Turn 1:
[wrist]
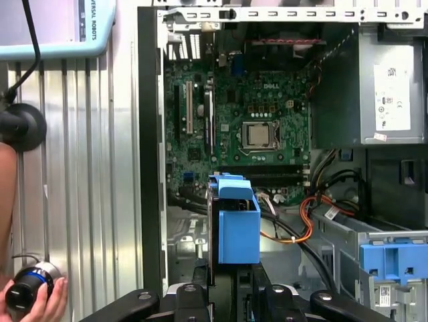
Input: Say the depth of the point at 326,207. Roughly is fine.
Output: roughly 43 cm
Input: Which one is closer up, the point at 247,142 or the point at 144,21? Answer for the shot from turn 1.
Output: the point at 144,21
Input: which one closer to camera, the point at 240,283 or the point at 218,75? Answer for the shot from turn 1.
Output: the point at 240,283
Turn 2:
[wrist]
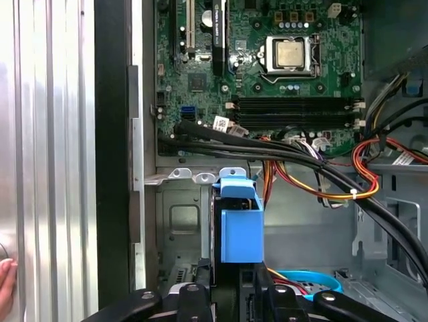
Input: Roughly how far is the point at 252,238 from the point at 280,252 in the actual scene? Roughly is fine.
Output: roughly 23 cm
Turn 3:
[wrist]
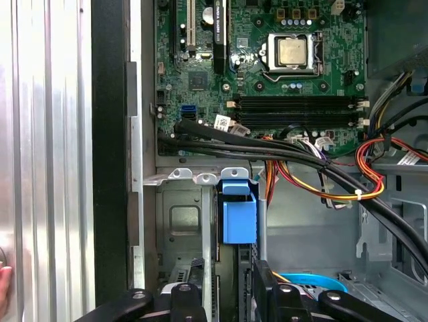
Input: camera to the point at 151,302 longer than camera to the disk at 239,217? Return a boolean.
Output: false
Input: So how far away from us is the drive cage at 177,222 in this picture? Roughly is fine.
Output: roughly 32 cm
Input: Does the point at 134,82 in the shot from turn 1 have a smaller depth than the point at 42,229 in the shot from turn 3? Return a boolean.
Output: false
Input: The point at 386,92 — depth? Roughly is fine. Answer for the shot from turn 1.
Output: roughly 31 cm
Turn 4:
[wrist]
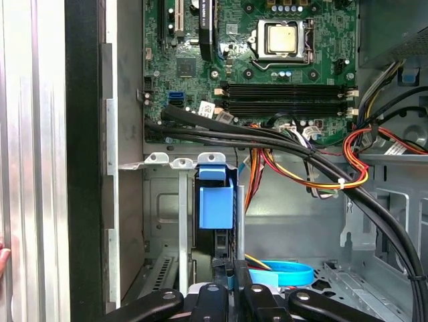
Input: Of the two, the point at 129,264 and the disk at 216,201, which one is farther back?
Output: the point at 129,264
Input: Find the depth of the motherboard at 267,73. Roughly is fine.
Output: roughly 30 cm
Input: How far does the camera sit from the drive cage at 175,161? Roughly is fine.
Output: roughly 17 cm
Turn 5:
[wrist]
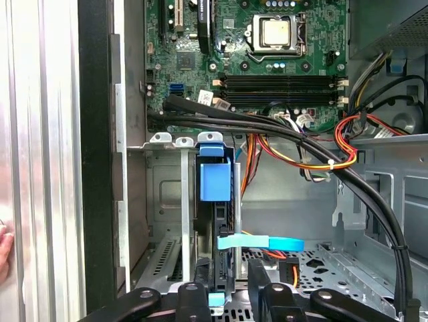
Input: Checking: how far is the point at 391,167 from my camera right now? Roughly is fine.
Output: roughly 25 cm
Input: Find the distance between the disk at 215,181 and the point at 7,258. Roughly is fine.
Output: roughly 33 cm
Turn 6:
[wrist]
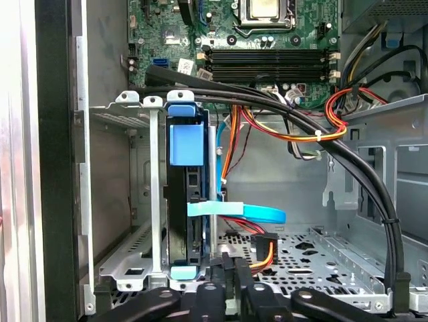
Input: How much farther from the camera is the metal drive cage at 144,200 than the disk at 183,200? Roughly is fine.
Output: roughly 15 cm
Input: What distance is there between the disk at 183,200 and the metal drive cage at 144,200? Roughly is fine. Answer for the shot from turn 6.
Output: roughly 17 cm
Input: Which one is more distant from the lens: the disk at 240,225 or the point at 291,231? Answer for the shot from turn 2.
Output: the point at 291,231
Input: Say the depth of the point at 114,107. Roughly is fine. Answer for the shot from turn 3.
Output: roughly 15 cm
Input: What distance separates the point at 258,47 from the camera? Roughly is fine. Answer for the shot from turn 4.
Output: roughly 30 cm
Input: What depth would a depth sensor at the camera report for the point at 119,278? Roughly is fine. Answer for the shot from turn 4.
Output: roughly 16 cm
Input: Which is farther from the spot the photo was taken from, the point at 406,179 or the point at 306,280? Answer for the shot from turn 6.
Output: the point at 406,179
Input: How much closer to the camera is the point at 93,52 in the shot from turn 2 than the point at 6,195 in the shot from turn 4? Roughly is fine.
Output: 17 cm
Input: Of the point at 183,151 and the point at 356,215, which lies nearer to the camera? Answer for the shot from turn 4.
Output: the point at 356,215
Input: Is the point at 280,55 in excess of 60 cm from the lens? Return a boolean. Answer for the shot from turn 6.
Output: false
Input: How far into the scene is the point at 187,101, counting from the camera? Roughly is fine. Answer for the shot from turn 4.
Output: roughly 30 cm
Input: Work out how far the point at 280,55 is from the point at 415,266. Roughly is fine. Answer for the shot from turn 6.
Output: roughly 24 cm
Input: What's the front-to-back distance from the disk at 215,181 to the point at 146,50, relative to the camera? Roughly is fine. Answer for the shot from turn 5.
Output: roughly 13 cm
